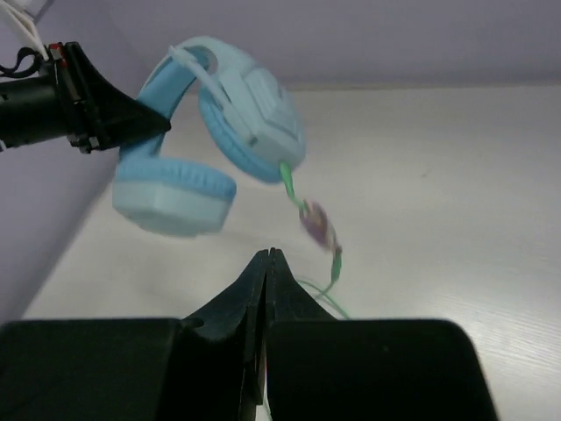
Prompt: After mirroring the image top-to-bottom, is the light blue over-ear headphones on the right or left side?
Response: left

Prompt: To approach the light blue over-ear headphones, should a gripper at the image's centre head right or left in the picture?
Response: left

